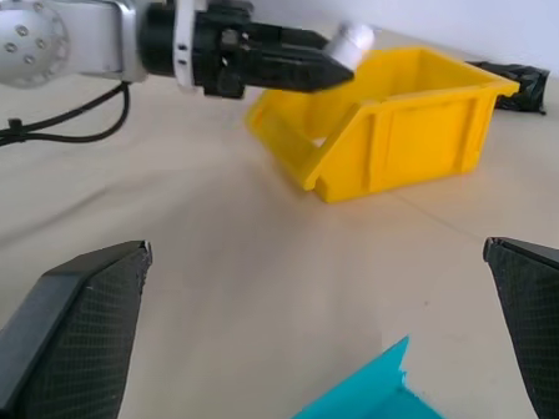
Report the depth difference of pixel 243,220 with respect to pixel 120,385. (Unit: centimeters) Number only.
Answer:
27.5
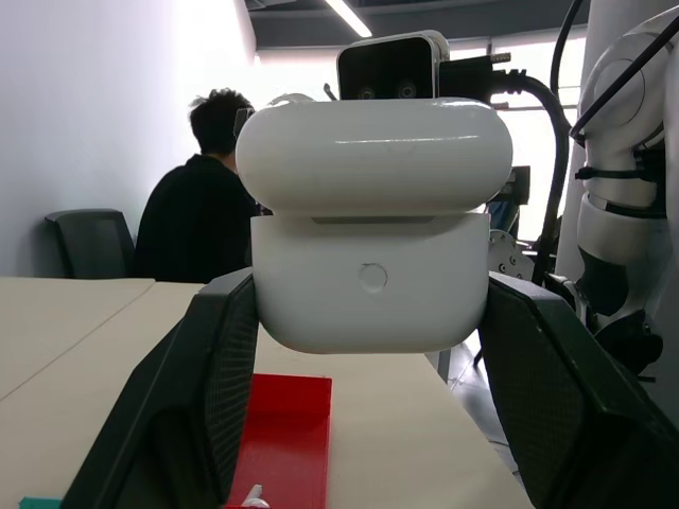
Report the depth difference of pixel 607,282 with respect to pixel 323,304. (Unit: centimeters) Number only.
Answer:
25.5
